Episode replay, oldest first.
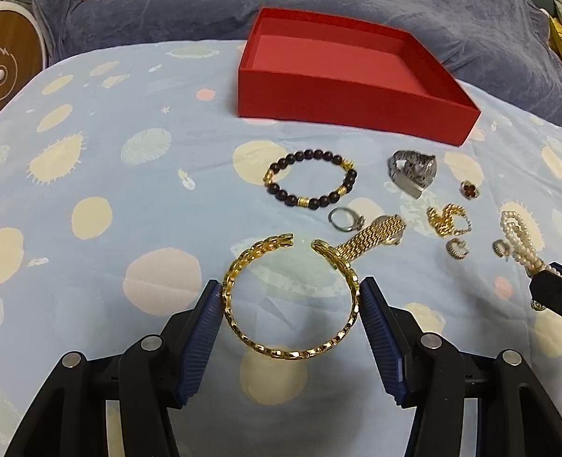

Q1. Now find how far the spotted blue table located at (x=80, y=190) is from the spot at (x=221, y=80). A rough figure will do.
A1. About 19 cm

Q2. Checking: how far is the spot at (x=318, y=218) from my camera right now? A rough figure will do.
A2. About 20 cm

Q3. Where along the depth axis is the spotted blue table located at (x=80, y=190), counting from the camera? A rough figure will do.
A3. About 19 cm

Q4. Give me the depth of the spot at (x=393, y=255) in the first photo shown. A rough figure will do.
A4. About 18 cm

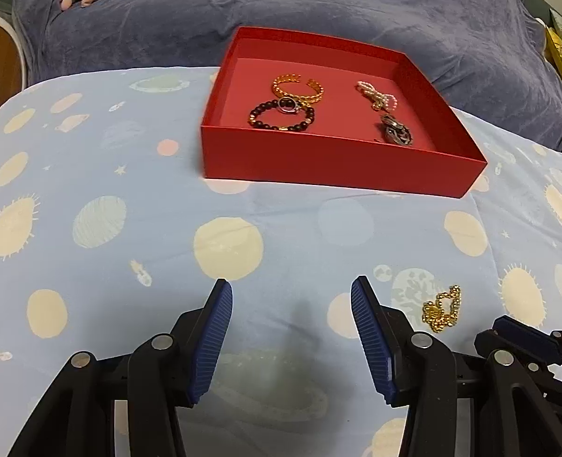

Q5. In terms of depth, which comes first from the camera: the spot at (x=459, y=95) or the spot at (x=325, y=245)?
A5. The spot at (x=325, y=245)

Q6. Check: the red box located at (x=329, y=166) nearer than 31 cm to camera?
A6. Yes

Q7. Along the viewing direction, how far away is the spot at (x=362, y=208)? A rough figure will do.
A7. About 22 cm

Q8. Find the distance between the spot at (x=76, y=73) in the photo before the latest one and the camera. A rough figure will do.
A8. About 30 cm

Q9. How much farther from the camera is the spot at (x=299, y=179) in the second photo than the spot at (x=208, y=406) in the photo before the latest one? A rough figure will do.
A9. 10 cm

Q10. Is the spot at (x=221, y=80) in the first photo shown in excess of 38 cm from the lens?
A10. No

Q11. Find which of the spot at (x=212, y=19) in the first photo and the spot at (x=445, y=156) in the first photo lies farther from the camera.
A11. The spot at (x=212, y=19) in the first photo

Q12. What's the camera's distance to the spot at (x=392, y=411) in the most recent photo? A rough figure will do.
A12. About 13 cm

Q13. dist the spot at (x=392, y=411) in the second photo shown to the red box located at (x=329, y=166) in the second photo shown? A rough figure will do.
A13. About 17 cm

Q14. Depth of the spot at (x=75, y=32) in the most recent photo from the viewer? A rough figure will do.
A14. About 58 cm

